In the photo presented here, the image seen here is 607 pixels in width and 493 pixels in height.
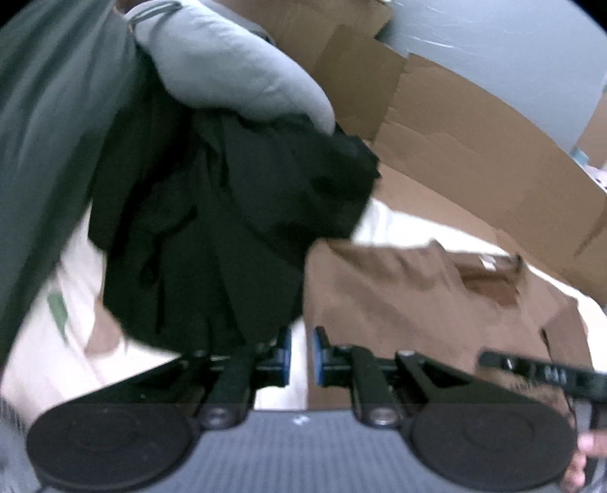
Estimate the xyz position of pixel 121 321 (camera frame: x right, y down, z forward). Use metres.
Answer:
(-0.147, 0.044, 0.196)

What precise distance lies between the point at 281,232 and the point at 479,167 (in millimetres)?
434

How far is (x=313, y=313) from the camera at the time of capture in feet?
0.677

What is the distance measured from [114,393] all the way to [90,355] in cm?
17.4

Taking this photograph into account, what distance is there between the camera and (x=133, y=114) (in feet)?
0.620

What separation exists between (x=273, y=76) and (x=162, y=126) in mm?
106

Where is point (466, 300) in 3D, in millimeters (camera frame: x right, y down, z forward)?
(198, 38, 286)

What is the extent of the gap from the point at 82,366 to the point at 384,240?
1.093 ft

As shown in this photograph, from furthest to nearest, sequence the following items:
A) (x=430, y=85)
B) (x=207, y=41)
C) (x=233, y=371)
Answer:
(x=430, y=85) → (x=207, y=41) → (x=233, y=371)

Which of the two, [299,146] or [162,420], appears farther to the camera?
[299,146]

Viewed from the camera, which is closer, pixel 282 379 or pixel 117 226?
pixel 282 379

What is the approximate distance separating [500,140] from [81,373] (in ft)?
2.152

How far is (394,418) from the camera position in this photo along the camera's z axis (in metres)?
0.055

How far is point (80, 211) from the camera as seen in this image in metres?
0.193

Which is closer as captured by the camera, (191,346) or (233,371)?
(233,371)

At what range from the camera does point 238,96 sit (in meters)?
0.206

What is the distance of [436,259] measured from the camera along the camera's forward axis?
30.1 centimetres

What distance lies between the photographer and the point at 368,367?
0.271 feet

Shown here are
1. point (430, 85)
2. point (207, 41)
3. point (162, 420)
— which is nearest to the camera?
point (162, 420)

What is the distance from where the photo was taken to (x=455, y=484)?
32 millimetres

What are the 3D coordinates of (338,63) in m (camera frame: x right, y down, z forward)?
(0.065, -0.333, 0.363)

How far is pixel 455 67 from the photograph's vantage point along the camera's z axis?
32.4 cm

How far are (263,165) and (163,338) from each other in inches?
6.18
